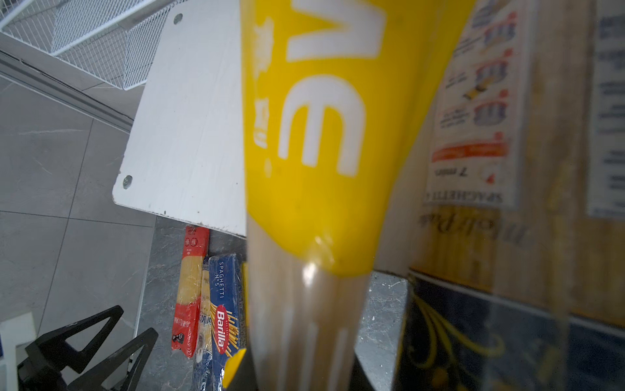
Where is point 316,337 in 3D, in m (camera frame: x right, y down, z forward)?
(0.006, 0.044, 0.073)

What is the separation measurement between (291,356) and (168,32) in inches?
11.24

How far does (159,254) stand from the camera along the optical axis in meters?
0.655

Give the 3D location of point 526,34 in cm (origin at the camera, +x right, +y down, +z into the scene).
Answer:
(7.7, -5.1, 7.4)

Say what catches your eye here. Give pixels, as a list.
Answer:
- yellow-ended clear spaghetti bag (311, 135)

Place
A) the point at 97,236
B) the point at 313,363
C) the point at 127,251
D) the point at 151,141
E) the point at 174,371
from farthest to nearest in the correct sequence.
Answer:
the point at 127,251 > the point at 97,236 > the point at 174,371 > the point at 151,141 > the point at 313,363

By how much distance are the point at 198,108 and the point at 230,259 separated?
1.223ft

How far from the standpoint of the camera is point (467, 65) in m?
0.083

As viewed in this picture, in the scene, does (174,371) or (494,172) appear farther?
(174,371)

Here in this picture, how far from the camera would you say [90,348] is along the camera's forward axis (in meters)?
0.293

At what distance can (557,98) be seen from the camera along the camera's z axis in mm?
66

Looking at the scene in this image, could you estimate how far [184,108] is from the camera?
0.608ft

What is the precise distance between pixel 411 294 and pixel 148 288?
2.558ft

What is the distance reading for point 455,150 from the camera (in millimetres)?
78

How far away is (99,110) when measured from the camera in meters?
0.616

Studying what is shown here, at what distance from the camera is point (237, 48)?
175 millimetres

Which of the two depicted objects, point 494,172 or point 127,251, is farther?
point 127,251

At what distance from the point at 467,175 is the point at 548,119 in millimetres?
24
